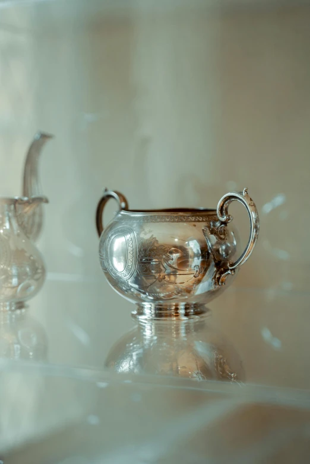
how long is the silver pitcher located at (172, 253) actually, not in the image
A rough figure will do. 0.16 m.
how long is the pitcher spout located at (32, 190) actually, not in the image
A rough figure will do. 0.13 m.
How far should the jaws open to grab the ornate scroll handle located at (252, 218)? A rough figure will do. 0.04 m.
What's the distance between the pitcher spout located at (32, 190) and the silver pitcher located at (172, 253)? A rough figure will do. 0.27 m.
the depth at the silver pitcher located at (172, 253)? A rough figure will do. 0.79 m.
